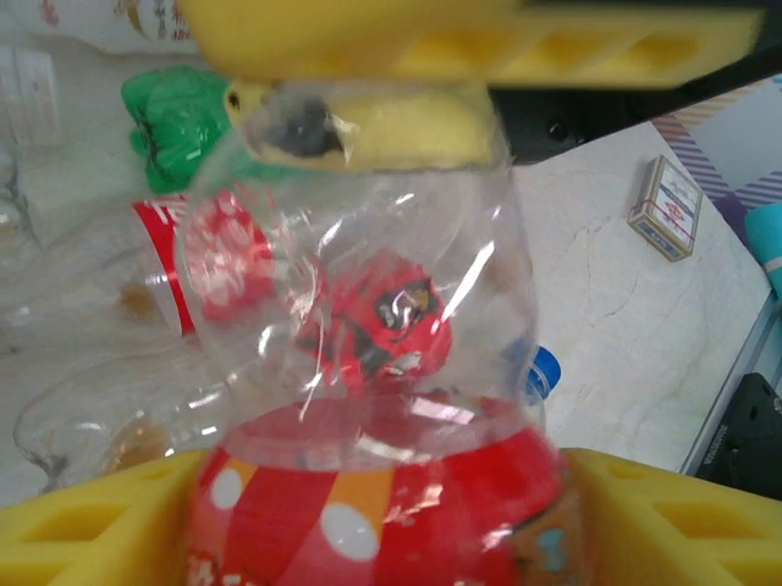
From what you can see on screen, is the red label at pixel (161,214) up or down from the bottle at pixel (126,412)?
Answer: up
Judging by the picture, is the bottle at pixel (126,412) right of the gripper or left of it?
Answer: left
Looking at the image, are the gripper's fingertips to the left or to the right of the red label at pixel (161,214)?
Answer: right
